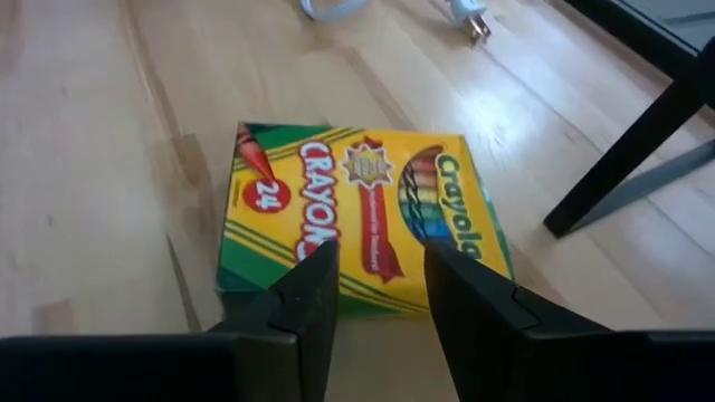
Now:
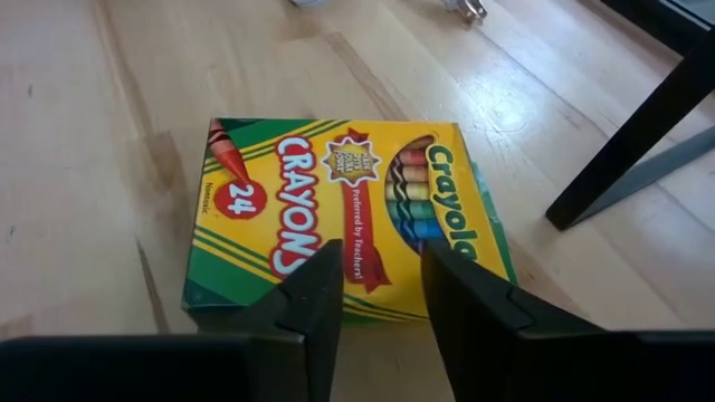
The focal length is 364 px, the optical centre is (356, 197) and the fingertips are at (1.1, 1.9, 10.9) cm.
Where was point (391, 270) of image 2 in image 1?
[404, 264]
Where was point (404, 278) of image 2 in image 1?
[417, 272]
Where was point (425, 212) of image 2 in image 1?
[434, 214]
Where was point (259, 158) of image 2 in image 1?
[283, 159]
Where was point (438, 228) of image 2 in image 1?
[446, 229]
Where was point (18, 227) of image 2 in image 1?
[56, 217]
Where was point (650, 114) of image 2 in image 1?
[642, 132]
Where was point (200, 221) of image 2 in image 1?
[230, 214]
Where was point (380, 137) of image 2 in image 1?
[393, 145]
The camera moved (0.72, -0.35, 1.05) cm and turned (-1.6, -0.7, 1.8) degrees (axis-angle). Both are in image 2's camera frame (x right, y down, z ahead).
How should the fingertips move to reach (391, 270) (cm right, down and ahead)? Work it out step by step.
Match in image 1: (404, 264)
Lens distortion: small
With the camera's turn undone = (404, 264) rotated by (1.6, 0.7, -1.8) degrees = (410, 252)
Disparity in x = 410 − 391 = 19 px
Pixels from centre = 410 − 356 = 54 px
Depth = (focal length × move right − pixels from centre × move ahead) ÷ disparity = (364 × 0.72 − 54 × 1.05) ÷ 19 = (262.08 − 56.7) ÷ 19 = 205.38 ÷ 19 = 10.8 cm
Right of the camera = (x − centre x) × depth ÷ focal length = (391 − 356) × 10.8 ÷ 364 = 1.0 cm
Down from the camera = (y − centre y) × depth ÷ focal length = (270 − 197) × 10.8 ÷ 364 = 2.2 cm
Offset = (right, down, depth) − fingertips = (1.0, 2.2, 10.8) − (1.1, 1.9, 10.9) = (-0.1, 0.3, -0.1) cm
Would the fingertips close on that exact spot? yes
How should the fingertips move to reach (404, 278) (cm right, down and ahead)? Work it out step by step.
Match in image 1: (417, 272)
Lens distortion: small
With the camera's turn undone = (417, 272) rotated by (1.6, 0.7, -1.8) degrees = (423, 260)
Disparity in x = 423 − 404 = 19 px
Pixels from centre = 423 − 356 = 67 px
Depth = (focal length × move right − pixels from centre × move ahead) ÷ disparity = (364 × 0.72 − 67 × 1.05) ÷ 19 = (262.08 − 70.35) ÷ 19 = 191.73 ÷ 19 = 10.1 cm
Right of the camera = (x − centre x) × depth ÷ focal length = (404 − 356) × 10.1 ÷ 364 = 1.3 cm
Down from the camera = (y − centre y) × depth ÷ focal length = (278 − 197) × 10.1 ÷ 364 = 2.2 cm
Offset = (right, down, depth) − fingertips = (1.3, 2.2, 10.1) − (1.1, 1.9, 10.9) = (0.2, 0.3, -0.8) cm
Would the fingertips close on that exact spot? yes
